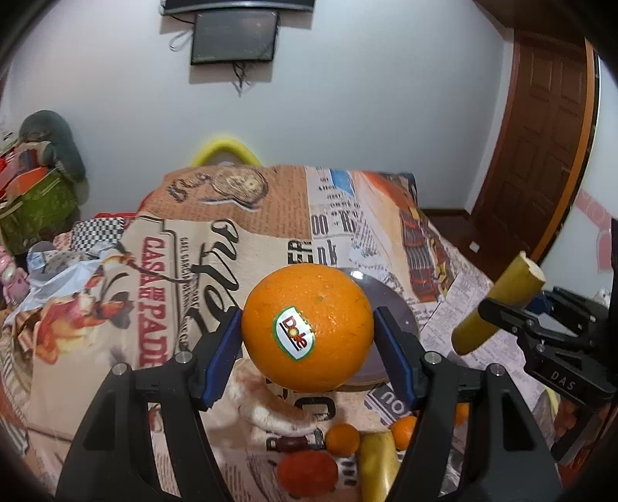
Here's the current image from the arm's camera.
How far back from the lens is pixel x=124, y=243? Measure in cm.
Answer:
27.3 centimeters, roughly.
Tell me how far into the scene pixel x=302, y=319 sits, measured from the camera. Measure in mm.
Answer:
The camera is 92 millimeters from pixel x=302, y=319.
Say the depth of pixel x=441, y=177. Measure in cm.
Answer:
Depth: 162.5 centimeters.
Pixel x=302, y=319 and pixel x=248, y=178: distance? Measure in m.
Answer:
About 0.469 meters apart.
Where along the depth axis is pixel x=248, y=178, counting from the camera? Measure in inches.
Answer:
Roughly 19.8 inches.
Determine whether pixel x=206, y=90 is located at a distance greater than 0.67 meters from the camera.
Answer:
Yes.
